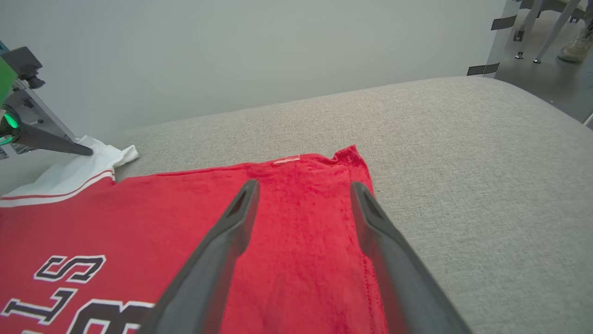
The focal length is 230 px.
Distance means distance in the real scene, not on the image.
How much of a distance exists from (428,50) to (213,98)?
1.705 feet

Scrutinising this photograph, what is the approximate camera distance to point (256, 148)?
0.883ft

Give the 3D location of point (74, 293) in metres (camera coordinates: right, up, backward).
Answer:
(-0.171, -0.099, -0.166)

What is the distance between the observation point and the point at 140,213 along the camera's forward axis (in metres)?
0.216

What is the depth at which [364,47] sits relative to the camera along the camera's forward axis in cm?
48.5

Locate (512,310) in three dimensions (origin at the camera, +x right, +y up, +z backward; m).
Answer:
(0.123, -0.082, -0.121)

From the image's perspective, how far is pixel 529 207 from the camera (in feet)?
0.535

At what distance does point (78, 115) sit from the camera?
0.664 m

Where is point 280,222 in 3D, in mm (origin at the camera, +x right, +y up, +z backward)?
(-12, -46, -184)

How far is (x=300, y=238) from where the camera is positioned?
0.171 metres

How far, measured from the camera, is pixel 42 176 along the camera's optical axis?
314 mm

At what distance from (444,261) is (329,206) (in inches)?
3.35

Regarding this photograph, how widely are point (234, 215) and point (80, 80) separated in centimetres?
78.3

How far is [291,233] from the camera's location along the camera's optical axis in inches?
6.90

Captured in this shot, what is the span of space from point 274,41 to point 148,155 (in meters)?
0.351

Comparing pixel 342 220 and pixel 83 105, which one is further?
pixel 83 105

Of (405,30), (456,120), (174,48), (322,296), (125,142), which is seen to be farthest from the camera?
(174,48)

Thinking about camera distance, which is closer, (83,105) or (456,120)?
(456,120)

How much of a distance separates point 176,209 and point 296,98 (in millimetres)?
438

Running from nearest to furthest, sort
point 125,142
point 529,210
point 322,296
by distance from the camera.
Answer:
1. point 322,296
2. point 529,210
3. point 125,142

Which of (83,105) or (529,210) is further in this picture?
(83,105)

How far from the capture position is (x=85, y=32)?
0.494 m

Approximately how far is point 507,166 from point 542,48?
1.833m
